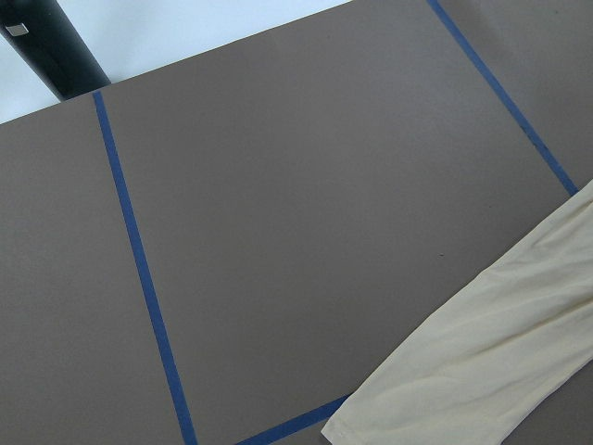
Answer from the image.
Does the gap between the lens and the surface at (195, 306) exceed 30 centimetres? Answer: yes
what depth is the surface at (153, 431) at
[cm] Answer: Somewhere near 34.9 centimetres.
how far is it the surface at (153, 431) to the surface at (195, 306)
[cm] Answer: The distance is about 10.5 centimetres.
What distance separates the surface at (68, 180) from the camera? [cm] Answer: The depth is 44.3 centimetres.
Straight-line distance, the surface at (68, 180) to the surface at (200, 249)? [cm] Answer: Around 16.4 centimetres, point to point.
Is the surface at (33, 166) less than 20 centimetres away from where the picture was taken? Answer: no
